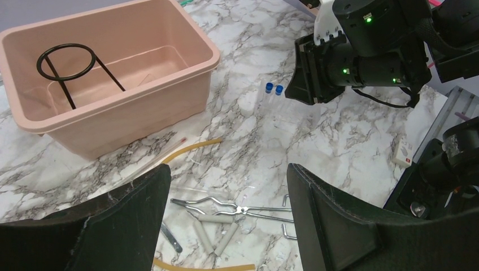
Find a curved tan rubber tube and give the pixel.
192,148
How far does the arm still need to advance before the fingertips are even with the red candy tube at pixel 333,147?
no red candy tube visible
